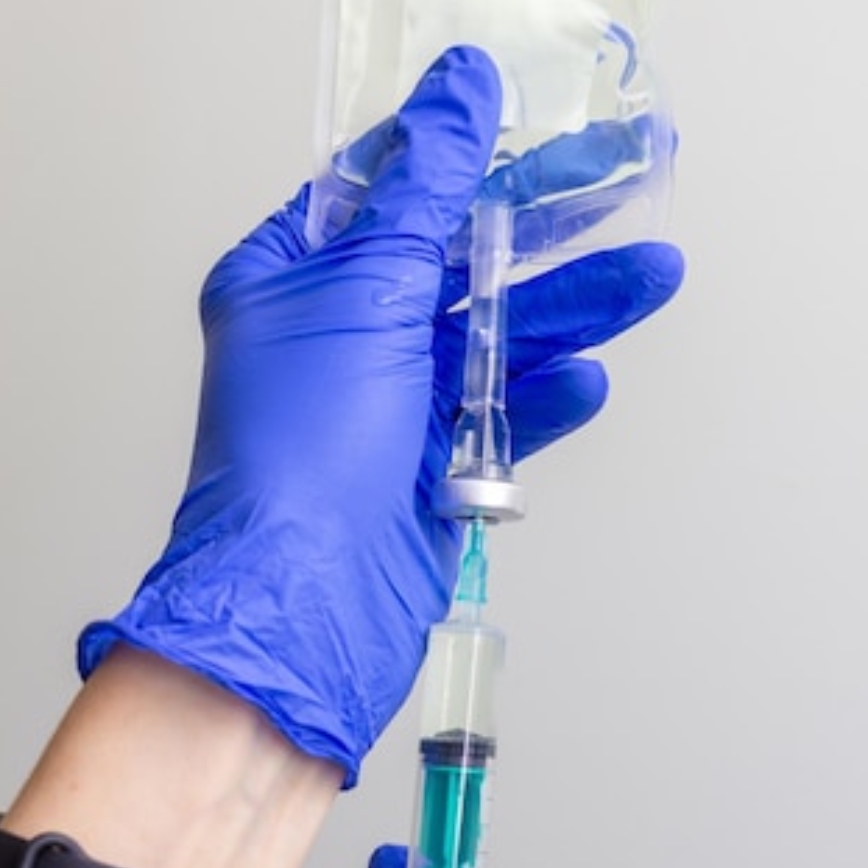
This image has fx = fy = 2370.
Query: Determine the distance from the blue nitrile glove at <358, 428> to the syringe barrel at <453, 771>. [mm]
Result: approx 77 millimetres
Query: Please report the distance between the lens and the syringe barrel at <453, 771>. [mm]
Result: That's 468 millimetres.
